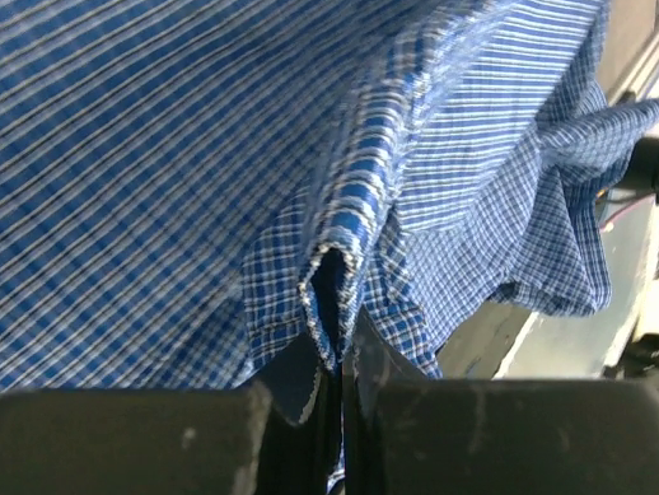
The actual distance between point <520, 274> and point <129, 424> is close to 39.3 cm.
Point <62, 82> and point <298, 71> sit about 9.3 cm from each other.
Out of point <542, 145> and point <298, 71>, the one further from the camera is point <542, 145>.
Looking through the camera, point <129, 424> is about 3.3 cm away.
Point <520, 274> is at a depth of 38.9 cm.
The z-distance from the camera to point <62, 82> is 14.7 cm.
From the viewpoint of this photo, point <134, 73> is 16.1 cm away.
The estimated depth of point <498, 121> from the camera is 29.6 cm.
